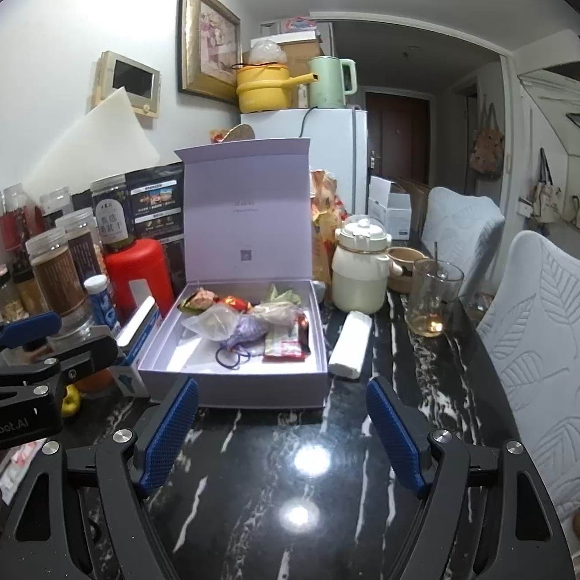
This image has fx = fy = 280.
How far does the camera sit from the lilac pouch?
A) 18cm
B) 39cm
B
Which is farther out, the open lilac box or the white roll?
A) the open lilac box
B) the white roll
B
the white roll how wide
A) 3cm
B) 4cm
B
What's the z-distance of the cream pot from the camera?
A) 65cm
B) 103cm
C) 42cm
C
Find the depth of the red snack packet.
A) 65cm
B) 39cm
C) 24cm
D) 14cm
B
